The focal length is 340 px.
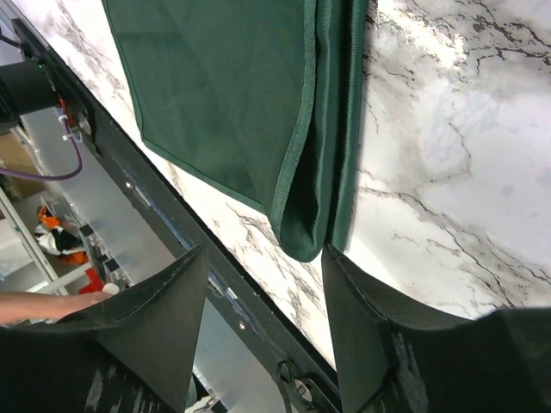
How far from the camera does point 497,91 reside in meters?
0.118

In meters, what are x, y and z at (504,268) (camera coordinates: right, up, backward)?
(0.100, -0.026, -0.147)

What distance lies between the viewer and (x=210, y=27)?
0.192 m

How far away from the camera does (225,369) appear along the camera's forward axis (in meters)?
0.571

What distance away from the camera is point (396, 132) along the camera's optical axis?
153mm

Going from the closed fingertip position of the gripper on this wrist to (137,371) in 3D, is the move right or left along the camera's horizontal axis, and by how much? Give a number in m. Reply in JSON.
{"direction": "left", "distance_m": 0.025}

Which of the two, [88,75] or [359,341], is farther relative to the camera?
[88,75]

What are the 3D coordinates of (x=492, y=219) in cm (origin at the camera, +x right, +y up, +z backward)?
(9.0, -0.5, -14.1)

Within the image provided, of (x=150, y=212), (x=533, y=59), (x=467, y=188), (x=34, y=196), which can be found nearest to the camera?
(x=533, y=59)

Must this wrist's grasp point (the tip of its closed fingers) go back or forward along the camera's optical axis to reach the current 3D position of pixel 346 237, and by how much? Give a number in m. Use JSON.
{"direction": "forward", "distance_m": 0.059}

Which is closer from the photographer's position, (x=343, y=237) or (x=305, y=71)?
(x=305, y=71)

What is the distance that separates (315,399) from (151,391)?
319mm

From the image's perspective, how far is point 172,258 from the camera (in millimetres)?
481

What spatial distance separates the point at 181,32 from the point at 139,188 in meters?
0.266

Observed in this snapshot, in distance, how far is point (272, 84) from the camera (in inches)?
6.88

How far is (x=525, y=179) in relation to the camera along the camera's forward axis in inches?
4.93

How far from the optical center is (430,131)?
0.465ft

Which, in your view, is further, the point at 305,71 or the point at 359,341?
the point at 305,71

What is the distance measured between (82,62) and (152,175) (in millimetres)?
149

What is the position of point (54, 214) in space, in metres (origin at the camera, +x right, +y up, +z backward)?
(-1.352, -0.039, -2.026)

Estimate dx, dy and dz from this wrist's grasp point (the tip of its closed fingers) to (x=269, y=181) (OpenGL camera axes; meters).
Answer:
(0.001, 0.035, -0.046)

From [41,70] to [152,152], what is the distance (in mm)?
232

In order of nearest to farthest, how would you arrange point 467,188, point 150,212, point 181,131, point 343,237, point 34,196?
point 467,188, point 343,237, point 181,131, point 150,212, point 34,196

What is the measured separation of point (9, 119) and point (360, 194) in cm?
47.2

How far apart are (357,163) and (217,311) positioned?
0.343 meters

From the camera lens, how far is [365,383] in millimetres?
78

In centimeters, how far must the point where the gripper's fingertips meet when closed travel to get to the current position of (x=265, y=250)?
14.1
